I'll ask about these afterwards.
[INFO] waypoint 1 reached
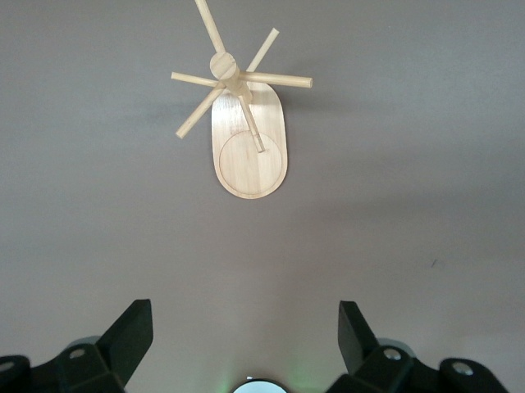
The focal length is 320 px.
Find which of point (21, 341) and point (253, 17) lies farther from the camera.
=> point (21, 341)
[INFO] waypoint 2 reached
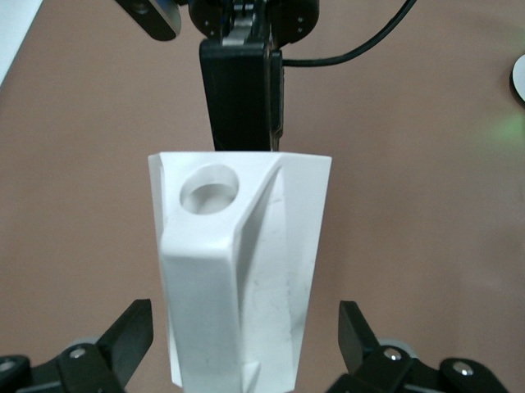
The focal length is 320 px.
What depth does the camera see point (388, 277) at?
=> 20.8 inches
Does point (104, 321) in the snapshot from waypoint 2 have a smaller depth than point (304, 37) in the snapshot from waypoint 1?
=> yes
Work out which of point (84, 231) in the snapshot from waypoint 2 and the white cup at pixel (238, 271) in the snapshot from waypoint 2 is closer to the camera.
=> the white cup at pixel (238, 271) in the snapshot from waypoint 2
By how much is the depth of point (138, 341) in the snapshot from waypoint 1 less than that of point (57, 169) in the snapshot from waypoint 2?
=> 15.2 inches
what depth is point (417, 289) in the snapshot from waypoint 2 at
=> 20.9 inches
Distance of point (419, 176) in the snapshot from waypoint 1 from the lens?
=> 23.8 inches
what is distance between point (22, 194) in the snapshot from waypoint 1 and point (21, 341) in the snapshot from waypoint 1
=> 13.2 inches
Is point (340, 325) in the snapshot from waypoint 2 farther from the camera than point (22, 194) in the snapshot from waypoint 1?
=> no
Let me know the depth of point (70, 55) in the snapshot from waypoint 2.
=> 22.5 inches
